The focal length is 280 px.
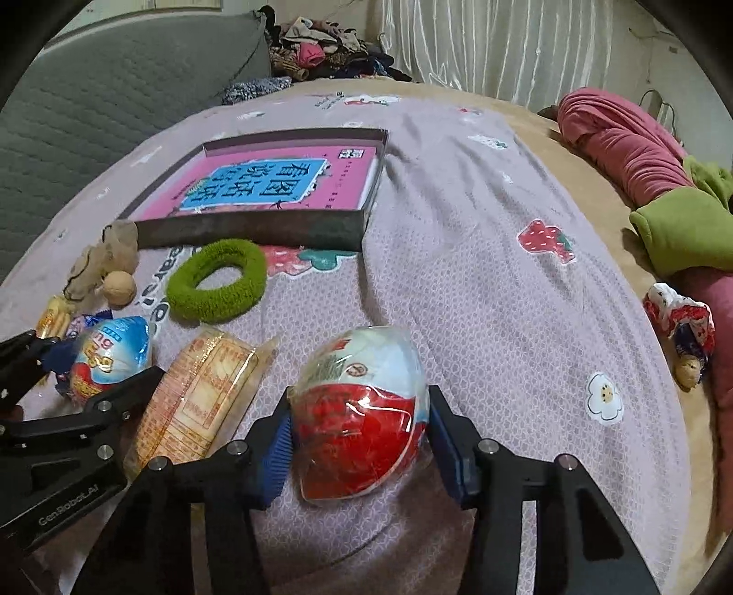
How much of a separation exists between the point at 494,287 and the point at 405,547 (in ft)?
0.535

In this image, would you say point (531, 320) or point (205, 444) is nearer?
point (205, 444)

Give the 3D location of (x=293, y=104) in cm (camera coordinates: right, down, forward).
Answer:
(-18.2, -55.8, 55.4)

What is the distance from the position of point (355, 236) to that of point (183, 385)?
158 mm

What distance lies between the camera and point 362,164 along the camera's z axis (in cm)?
30.4

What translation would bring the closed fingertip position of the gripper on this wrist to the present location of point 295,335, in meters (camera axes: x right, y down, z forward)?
(-0.040, -0.028, 0.027)

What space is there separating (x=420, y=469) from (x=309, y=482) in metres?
0.049

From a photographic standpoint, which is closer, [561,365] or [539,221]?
[561,365]

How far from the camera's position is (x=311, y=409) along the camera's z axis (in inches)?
3.61

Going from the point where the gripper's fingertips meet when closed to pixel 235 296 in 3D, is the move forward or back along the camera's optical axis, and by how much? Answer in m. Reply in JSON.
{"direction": "forward", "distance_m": 0.030}

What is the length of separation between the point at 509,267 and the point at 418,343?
0.343ft

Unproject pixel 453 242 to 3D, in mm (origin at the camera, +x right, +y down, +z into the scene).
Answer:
(71, -61, 208)

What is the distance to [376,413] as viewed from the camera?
8.7cm

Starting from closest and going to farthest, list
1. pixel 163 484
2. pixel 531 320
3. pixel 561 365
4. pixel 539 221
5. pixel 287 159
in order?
pixel 163 484 < pixel 561 365 < pixel 531 320 < pixel 539 221 < pixel 287 159

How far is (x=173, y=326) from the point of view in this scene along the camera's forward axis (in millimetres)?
160

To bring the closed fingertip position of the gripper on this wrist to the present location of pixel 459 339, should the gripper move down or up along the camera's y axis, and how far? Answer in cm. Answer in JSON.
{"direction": "up", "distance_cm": 2.5}

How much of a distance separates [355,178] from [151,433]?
0.293 m

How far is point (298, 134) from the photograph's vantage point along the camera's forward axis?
1.118 feet

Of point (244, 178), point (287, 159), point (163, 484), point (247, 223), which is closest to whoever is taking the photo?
point (163, 484)

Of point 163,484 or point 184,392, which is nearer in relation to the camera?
point 163,484

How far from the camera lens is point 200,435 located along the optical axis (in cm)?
9.4

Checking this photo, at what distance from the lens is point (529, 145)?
1.442ft

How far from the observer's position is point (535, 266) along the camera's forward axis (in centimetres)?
19.2

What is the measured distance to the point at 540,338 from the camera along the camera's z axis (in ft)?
0.492

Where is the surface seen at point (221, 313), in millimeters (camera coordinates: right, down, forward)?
(-87, -4, 156)

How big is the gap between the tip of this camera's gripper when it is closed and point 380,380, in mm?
39

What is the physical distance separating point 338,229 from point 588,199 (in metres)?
0.423
